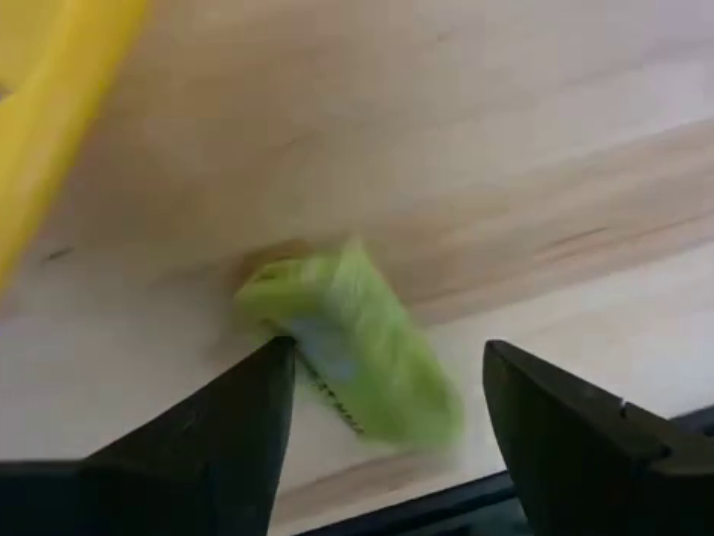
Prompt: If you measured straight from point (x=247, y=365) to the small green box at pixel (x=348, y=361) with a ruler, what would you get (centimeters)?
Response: 2.8 centimeters

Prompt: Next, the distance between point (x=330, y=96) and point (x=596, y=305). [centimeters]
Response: 8.6 centimeters

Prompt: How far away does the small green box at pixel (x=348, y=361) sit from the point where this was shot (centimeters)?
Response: 11.0 centimeters

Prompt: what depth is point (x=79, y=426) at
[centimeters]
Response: 11.9 centimeters

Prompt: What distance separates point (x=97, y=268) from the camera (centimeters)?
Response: 10.2 centimeters

